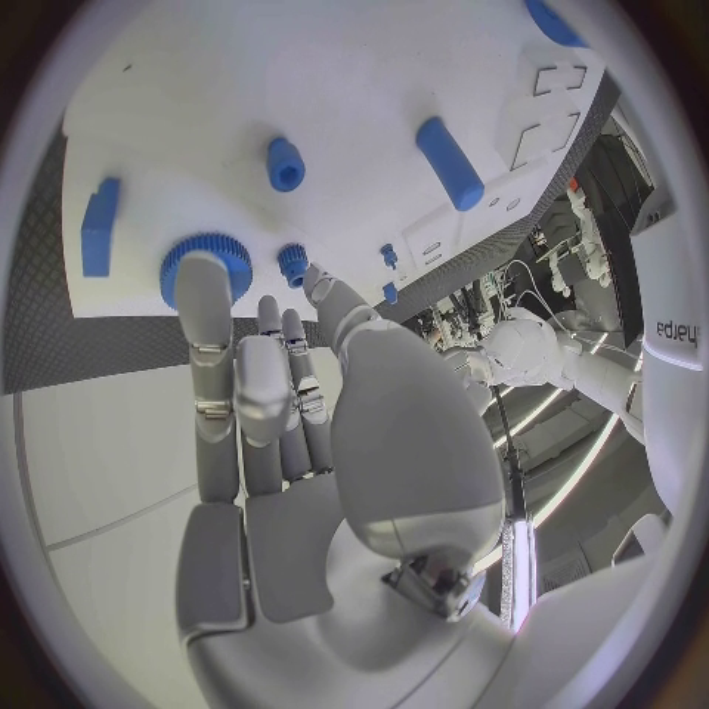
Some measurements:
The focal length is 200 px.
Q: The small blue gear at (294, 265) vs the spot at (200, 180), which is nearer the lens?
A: The spot at (200, 180)
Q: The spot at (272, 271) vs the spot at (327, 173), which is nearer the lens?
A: The spot at (327, 173)
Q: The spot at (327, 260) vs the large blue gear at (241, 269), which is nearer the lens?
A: The large blue gear at (241, 269)
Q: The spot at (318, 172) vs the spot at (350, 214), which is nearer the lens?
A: The spot at (318, 172)
